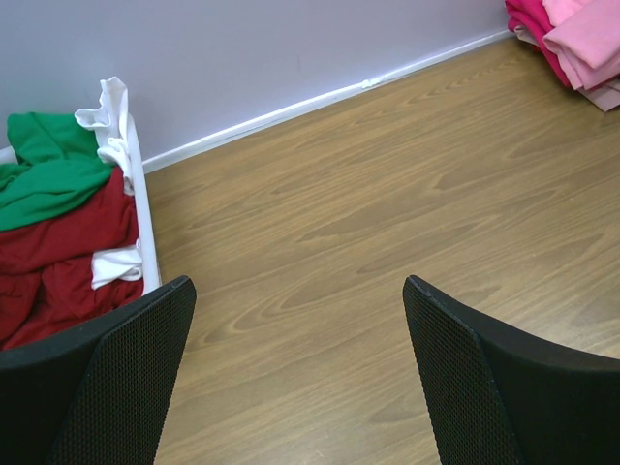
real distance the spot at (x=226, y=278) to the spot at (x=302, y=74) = 354 millimeters.
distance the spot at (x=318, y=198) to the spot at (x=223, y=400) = 272 millimeters.
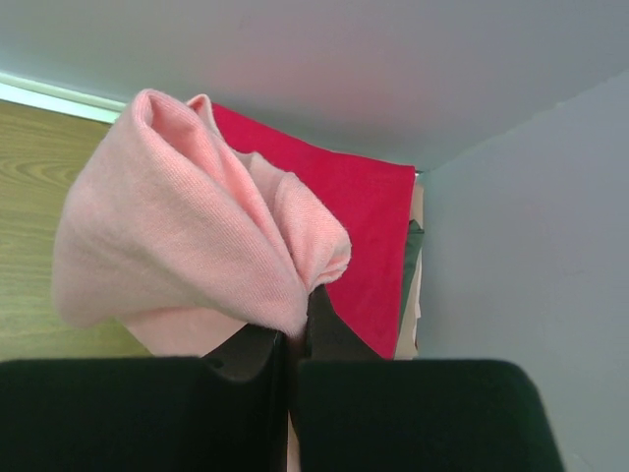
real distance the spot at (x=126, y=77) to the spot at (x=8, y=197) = 161 millimeters.
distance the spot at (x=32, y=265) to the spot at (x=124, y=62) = 210 millimeters.
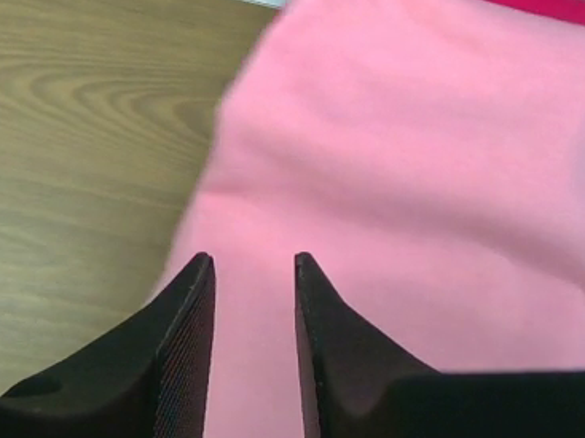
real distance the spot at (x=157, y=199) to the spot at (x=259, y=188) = 91 millimeters.
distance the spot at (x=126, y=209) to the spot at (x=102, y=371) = 202 millimeters.
